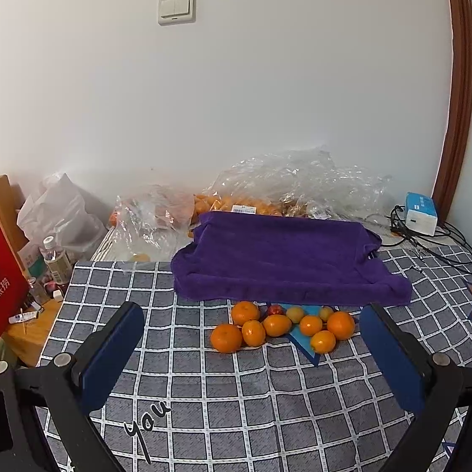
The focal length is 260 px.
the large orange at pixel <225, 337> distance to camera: 31 cm
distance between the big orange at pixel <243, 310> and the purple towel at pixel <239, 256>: 14 cm
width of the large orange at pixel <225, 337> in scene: 4 cm
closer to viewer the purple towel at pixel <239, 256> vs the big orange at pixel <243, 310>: the big orange
